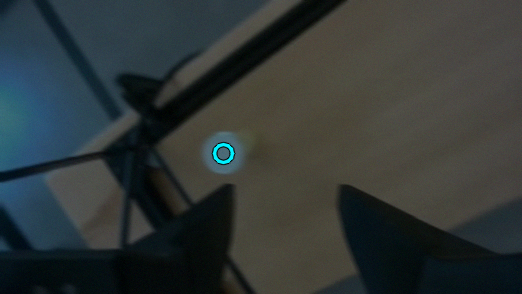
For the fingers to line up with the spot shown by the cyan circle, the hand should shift 0.036 m left.
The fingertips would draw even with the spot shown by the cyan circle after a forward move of 0.064 m.
